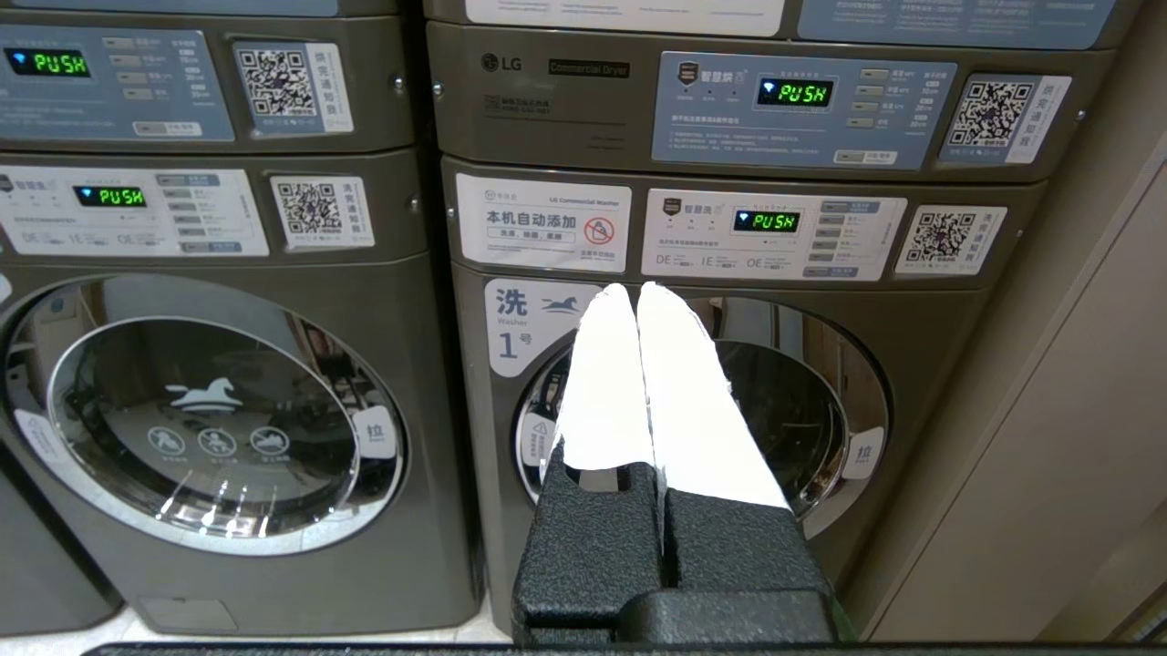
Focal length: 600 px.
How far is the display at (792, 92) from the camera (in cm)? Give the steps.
Actual span ≈ 6.6 cm
Opposite edges: (760, 91), (831, 94)
Span in the image = √((831 - 760)² + (94 - 91)²) = 71 px
Depth = focal length · actual span / span in the image = 600 · 6.6 / 71 = 55.8 cm
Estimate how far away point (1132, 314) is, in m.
0.679
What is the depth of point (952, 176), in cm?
59.7
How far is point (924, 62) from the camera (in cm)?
53.0
